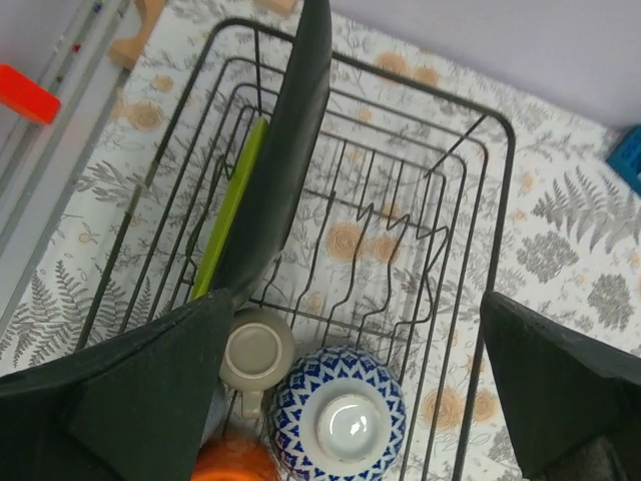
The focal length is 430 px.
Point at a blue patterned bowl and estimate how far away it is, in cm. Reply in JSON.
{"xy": [337, 415], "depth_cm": 30.9}
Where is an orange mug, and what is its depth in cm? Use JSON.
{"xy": [233, 460], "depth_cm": 28.7}
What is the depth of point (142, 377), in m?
0.089
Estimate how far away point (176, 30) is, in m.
0.427
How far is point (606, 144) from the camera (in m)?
0.514
